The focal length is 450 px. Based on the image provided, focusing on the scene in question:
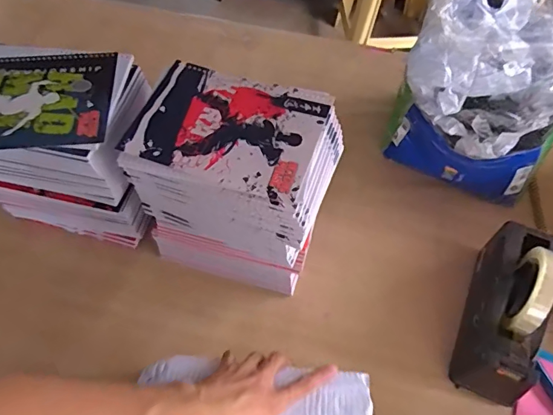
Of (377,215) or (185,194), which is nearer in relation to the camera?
(185,194)

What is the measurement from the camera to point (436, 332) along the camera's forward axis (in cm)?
60.4

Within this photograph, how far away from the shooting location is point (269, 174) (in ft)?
1.496

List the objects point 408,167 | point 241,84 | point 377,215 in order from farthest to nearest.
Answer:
point 408,167, point 377,215, point 241,84

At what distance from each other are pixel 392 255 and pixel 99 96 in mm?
450

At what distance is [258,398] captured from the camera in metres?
0.439

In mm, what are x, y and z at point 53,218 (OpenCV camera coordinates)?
(-331, 17, 662)

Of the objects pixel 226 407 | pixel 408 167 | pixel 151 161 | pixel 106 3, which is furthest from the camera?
pixel 106 3

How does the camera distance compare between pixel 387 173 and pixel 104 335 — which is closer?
pixel 104 335

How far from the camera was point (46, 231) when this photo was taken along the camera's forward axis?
0.709 meters

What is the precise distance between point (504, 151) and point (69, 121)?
1.755ft

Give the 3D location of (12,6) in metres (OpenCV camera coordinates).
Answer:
(-0.624, -0.473, 1.050)

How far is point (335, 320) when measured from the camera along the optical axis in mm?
618

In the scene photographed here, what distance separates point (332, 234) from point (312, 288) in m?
0.094

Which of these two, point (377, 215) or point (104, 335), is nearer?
point (104, 335)

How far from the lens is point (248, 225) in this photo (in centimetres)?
48.2

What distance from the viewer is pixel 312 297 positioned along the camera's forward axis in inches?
24.95

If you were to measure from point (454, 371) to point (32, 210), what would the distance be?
61.4 centimetres

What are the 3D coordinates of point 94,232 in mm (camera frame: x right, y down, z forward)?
(-274, 38, 674)

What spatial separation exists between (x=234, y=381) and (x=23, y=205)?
41.6cm

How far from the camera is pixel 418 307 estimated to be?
24.58 inches

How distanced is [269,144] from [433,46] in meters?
0.215

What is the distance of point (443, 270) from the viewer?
25.68 inches
